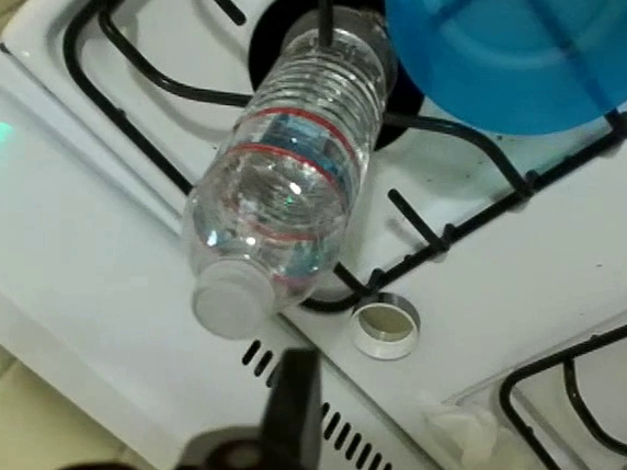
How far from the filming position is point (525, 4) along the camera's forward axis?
0.370 m

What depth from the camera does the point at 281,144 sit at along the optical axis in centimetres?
31.7

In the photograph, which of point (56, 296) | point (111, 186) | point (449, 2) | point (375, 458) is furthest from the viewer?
point (375, 458)

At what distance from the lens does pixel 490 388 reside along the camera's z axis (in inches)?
20.41

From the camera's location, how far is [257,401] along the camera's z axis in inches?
19.40

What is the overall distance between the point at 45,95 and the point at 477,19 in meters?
0.251

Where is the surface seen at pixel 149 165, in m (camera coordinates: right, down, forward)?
(-0.096, -0.040, 0.491)

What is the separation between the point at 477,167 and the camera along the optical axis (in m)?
0.455

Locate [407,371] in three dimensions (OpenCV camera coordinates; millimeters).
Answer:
(63, 92, 530)

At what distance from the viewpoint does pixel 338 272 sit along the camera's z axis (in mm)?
498

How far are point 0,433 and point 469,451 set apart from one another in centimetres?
29.4

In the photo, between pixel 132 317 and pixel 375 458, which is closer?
pixel 132 317

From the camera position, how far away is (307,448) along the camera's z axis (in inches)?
5.12

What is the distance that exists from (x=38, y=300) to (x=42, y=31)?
0.147m

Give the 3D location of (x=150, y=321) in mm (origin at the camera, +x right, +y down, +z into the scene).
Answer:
(-93, 51, 471)

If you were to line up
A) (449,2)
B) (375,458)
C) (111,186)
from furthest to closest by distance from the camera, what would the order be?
1. (375,458)
2. (111,186)
3. (449,2)

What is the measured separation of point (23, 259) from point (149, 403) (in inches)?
4.01

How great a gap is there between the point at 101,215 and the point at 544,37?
263mm

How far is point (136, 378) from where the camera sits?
1.482 feet

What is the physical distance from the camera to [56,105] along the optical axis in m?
0.482

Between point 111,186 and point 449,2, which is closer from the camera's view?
point 449,2

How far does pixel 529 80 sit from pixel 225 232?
0.168m

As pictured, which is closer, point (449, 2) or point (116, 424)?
point (449, 2)
